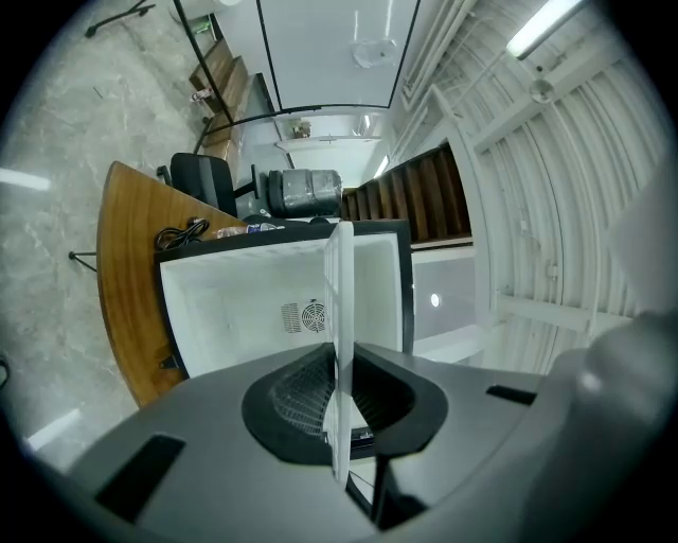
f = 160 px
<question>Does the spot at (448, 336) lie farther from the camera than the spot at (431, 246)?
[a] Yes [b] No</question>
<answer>[b]</answer>
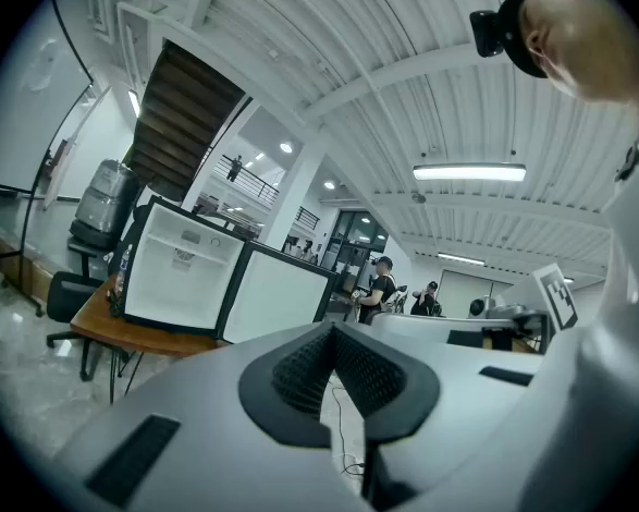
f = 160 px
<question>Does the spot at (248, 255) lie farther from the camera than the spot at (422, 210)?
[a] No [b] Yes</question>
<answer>[a]</answer>
